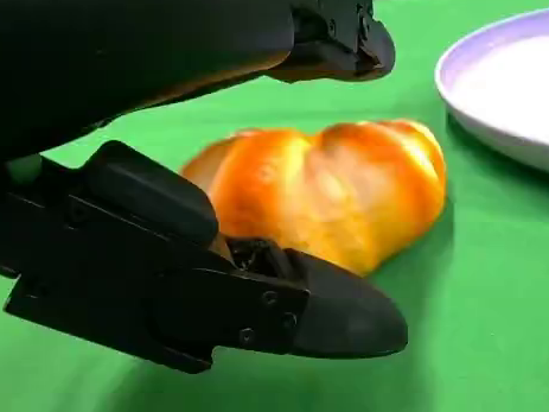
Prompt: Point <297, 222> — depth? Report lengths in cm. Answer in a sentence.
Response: From the viewpoint of this photo, point <297, 222> is 14.1 cm away.

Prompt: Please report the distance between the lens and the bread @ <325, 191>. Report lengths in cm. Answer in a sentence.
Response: The camera sees the bread @ <325, 191> at a depth of 14.5 cm.

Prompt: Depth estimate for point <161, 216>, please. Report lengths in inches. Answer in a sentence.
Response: Seen from the camera, point <161, 216> lies at a depth of 3.4 in.

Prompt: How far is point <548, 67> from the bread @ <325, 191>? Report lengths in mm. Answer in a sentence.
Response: Measured point to point, point <548, 67> and the bread @ <325, 191> are 204 mm apart.

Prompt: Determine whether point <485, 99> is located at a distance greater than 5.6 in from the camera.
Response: yep

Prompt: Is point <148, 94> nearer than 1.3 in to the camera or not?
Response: nope

